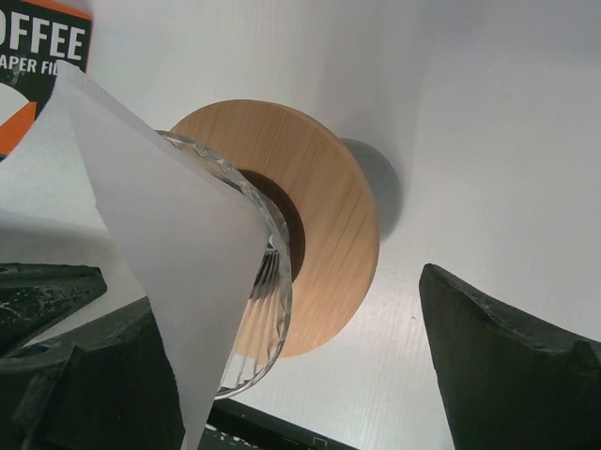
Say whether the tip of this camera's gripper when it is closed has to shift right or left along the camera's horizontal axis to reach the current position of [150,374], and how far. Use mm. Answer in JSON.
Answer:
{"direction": "left", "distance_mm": 40}

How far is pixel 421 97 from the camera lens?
0.894 feet

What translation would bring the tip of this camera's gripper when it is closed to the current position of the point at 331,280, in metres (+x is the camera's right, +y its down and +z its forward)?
(0.007, 0.007, 0.022)

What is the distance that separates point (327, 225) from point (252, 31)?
0.215 meters

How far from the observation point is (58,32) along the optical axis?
349mm

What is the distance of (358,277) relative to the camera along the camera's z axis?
0.546ft

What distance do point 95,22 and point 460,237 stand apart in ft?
1.206

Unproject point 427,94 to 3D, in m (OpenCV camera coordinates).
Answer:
(0.087, -0.089, 0.270)

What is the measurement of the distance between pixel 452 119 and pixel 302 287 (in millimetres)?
167

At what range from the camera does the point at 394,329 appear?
0.316 metres

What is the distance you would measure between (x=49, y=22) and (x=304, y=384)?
375 millimetres

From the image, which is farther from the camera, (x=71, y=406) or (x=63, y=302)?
(x=63, y=302)

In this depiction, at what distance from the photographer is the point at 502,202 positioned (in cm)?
26.5

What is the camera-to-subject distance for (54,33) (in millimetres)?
347

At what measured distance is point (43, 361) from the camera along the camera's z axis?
66mm

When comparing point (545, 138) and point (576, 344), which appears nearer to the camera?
point (576, 344)

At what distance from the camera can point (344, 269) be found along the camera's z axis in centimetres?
16.8

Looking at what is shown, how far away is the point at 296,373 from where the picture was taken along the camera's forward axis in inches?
14.37

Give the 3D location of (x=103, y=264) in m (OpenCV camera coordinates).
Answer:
(-0.069, 0.014, 0.146)

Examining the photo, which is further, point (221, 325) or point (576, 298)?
point (576, 298)

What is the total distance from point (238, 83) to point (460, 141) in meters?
0.178

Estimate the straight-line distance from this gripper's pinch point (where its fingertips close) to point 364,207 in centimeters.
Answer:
3.2

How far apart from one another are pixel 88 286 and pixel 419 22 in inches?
9.79

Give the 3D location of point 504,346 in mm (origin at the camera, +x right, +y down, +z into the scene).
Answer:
(42, 25, 80)

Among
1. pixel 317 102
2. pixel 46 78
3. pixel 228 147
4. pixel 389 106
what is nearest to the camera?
pixel 228 147

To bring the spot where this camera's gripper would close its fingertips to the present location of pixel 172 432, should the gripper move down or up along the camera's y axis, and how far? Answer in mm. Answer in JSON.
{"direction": "down", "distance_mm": 37}

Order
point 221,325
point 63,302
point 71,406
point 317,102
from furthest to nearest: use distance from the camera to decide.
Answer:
1. point 317,102
2. point 63,302
3. point 221,325
4. point 71,406
